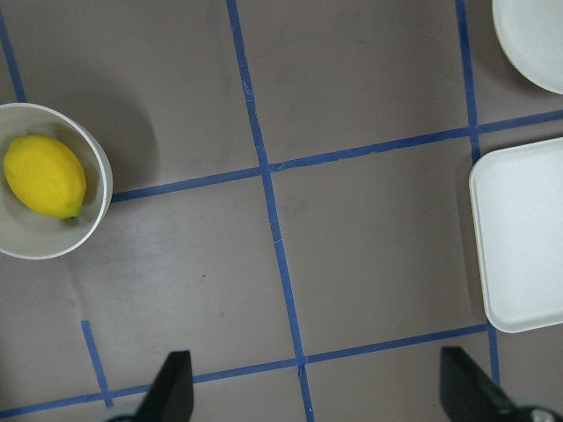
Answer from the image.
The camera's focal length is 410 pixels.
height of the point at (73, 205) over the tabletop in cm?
Its height is 4.4 centimetres.
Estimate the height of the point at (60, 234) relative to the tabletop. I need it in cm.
Its height is 2.9 centimetres.
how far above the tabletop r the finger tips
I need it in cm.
The tips are 31.6 centimetres up.
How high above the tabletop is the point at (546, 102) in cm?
It's 0.0 centimetres up.
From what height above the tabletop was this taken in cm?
The camera is at 46.2 centimetres.
